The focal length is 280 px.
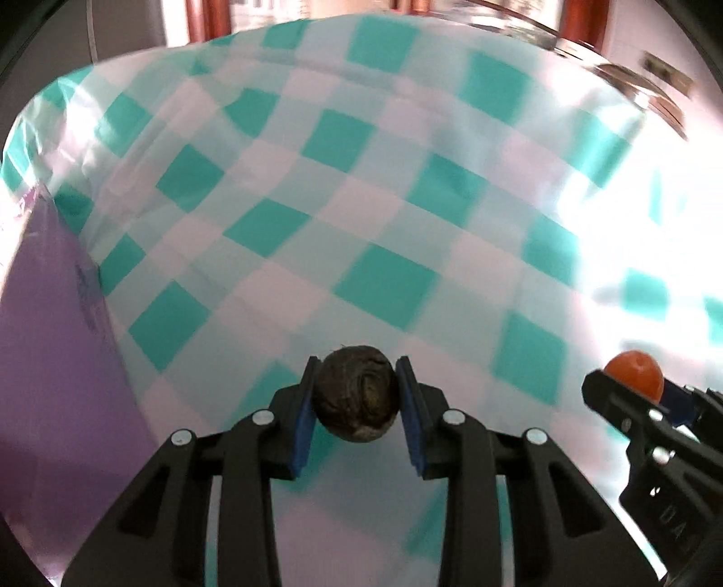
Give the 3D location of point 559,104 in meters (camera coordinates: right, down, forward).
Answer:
(0.183, -0.177, 0.160)

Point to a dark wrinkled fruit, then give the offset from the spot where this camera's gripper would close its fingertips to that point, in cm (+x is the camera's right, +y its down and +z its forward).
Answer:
(357, 398), offset (-0.1, 0.2, -3.2)

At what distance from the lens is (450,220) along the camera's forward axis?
22.6 centimetres

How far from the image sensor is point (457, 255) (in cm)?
21.0

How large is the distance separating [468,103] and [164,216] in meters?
0.32

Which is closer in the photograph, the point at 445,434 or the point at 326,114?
the point at 445,434

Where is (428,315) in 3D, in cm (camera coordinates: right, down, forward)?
(4.6, 1.3, 18.7)

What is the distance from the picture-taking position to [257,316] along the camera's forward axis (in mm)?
183

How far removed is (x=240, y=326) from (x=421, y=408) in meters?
0.14

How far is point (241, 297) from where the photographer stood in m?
0.19

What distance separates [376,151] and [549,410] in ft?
0.85

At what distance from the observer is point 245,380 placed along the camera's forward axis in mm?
159

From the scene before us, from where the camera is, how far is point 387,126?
22.5cm

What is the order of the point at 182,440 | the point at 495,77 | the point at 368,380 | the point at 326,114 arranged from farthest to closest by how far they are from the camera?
the point at 326,114 > the point at 495,77 > the point at 368,380 > the point at 182,440

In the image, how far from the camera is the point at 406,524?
11.4 centimetres

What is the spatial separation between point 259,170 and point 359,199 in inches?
4.36

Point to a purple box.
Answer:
(50, 343)

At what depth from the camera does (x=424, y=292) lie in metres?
0.20

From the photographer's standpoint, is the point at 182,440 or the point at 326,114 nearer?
the point at 182,440
